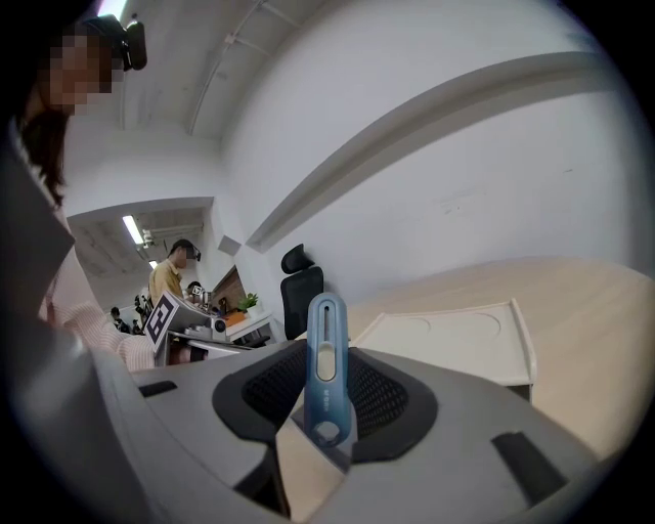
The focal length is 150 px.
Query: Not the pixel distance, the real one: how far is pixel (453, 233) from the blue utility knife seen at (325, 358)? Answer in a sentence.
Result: Going straight from pixel (453, 233) to the blue utility knife seen at (325, 358) covers 74.3 cm.
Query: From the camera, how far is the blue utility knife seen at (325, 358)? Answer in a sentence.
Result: The z-distance from the camera to the blue utility knife seen at (325, 358) is 9.7 cm.
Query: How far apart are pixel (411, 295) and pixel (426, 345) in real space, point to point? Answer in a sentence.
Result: Going straight from pixel (411, 295) to pixel (426, 345) covers 42.7 cm.
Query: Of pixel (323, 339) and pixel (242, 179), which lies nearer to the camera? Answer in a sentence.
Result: Looking at pixel (323, 339) and pixel (242, 179), the camera sits closer to pixel (323, 339).
